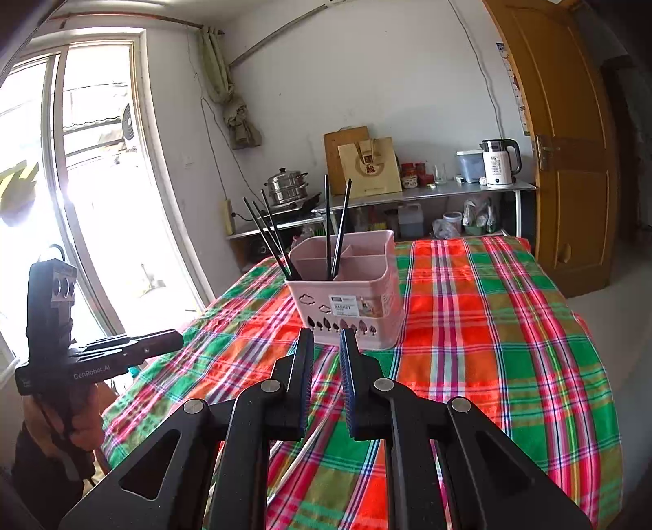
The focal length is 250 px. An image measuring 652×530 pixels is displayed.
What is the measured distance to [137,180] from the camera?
1551 millimetres

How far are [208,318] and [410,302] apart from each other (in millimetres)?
443

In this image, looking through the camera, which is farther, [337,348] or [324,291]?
[337,348]

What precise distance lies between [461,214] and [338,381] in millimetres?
1464

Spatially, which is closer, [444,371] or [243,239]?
[444,371]

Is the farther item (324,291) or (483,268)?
(483,268)

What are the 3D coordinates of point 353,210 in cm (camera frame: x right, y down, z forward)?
(18.8, -39.7, 153.8)

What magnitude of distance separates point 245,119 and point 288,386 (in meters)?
2.01

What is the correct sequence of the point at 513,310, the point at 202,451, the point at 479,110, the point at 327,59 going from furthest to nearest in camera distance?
1. the point at 327,59
2. the point at 479,110
3. the point at 513,310
4. the point at 202,451

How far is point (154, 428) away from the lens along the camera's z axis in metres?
0.26

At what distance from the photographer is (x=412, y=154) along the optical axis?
1.41m

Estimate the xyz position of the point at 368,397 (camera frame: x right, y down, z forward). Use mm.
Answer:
(15, 41, 75)

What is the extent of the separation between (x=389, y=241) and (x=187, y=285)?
60.22 inches

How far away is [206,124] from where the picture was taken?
1337mm

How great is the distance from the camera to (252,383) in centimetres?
33.1

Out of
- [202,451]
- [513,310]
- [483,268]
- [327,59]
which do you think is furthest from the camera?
[327,59]

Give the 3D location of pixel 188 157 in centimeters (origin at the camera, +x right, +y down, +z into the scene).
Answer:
(-83.7, -71.8, 126.0)

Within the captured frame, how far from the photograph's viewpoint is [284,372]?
0.299 feet

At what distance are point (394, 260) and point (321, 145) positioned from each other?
1525mm

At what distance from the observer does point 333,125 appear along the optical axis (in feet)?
4.88

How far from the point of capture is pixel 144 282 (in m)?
3.21

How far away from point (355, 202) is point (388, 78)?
91.4cm

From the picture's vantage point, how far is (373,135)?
143.7 cm
